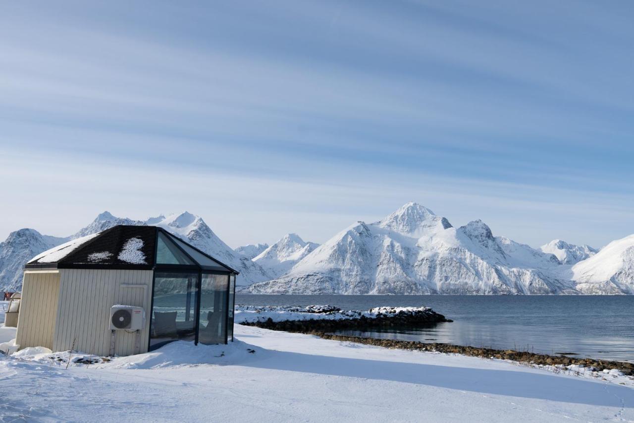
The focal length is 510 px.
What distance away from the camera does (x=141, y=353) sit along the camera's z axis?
576 inches

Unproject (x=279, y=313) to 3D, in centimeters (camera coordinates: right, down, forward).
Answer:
(-370, 1009, 5025)

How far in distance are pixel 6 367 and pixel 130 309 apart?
4.36 meters

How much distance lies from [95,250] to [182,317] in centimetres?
336

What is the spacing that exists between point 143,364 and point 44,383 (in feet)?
15.1

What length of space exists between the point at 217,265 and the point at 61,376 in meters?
7.45

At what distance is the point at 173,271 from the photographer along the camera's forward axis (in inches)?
600

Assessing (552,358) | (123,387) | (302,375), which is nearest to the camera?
(123,387)

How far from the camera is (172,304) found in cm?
1559

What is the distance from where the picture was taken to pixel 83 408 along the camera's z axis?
7578 mm

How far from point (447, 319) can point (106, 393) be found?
65549 millimetres

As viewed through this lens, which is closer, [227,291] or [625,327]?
[227,291]

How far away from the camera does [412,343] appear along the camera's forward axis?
2883 centimetres

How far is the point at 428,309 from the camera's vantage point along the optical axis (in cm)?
7225

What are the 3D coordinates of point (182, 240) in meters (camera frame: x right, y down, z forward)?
(-4.72, 1.03, 17.86)

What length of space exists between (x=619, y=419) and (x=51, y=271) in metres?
15.4

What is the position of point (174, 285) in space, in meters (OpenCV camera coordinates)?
(-4.36, 2.27, 15.56)

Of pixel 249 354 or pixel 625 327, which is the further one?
pixel 625 327

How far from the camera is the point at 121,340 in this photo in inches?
577

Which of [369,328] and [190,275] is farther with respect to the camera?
[369,328]

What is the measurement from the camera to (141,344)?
14711 millimetres

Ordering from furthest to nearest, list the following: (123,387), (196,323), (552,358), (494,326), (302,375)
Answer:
(494,326) → (552,358) → (196,323) → (302,375) → (123,387)

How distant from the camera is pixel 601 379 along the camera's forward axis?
16906 millimetres
